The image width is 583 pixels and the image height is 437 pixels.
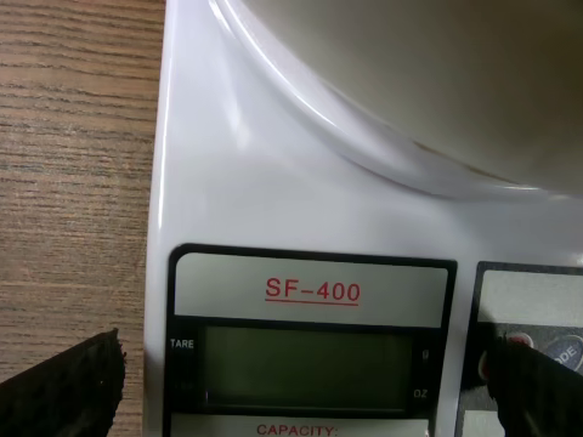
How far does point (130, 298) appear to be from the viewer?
114mm

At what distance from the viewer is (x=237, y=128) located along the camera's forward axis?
92 mm

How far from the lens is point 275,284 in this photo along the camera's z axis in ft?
0.304

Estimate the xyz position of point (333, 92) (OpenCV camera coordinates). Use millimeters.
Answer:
(10, -29, 90)

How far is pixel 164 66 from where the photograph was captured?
0.094 metres

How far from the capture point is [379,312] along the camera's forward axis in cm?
9.4

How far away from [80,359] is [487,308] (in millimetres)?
91

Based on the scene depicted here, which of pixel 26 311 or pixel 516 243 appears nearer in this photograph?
pixel 516 243

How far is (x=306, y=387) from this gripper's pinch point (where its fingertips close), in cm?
0.7

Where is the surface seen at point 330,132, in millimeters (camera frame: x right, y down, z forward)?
(9, -19, 89)

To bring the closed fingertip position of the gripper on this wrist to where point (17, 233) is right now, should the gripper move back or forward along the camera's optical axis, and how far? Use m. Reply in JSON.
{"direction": "forward", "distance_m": 0.019}

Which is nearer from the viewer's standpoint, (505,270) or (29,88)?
(505,270)

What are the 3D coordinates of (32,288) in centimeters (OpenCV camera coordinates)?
(-7.2, 2.0, 11.4)

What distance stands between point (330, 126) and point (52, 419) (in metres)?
0.079

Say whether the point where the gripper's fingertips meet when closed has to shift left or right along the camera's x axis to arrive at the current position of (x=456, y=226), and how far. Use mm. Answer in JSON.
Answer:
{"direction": "right", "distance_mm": 34}

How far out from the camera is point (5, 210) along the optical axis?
0.375 feet

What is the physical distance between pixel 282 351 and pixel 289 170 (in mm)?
43

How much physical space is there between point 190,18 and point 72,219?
64mm

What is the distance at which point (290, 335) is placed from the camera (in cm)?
9.4

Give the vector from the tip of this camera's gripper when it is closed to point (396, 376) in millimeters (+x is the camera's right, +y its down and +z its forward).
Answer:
(21, 5, 1)

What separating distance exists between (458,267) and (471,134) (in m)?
0.033

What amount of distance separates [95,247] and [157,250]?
0.033 metres

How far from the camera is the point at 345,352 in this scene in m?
0.095

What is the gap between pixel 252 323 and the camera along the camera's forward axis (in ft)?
0.307
